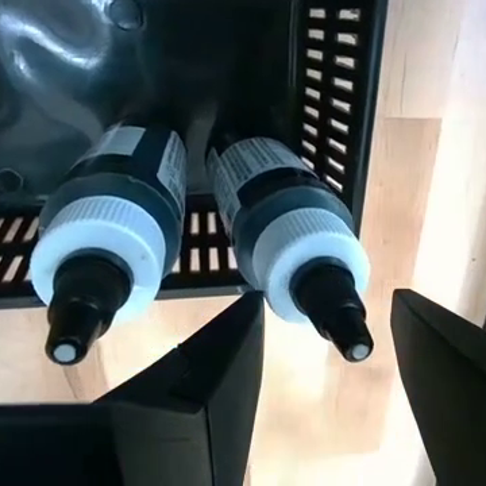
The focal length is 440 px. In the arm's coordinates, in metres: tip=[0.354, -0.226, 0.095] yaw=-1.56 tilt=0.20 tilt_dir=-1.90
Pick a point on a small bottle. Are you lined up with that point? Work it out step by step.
Small bottle: pixel (303, 261)
Where the gripper would land: (280, 190)
Offset right in the picture ≈ -0.009 m, ignoring height (the point only appears right of the landing spot because of the viewpoint)
Offset up in the picture ≈ 0.014 m, ignoring height (the point only appears below the landing spot because of the viewpoint)
Picture right, in the arm's axes = (cos(yaw), sin(yaw)) = (cos(-1.56), sin(-1.56)) = (0.011, -1.000)
Picture up, in the arm's axes = (-sin(yaw), cos(yaw)) = (1.000, 0.011)
Move = offset right × picture right + offset up × picture up = -0.009 × (0.011, -1.000) + 0.014 × (1.000, 0.011) = (0.014, 0.009) m
New position = tip + move = (0.354, -0.226) + (0.014, 0.009) = (0.368, -0.217) m
Distance to move = √(0.014² + 0.009²) = 0.017 m
Lined up (within 0.02 m)? 0.017 < 0.02, so yes
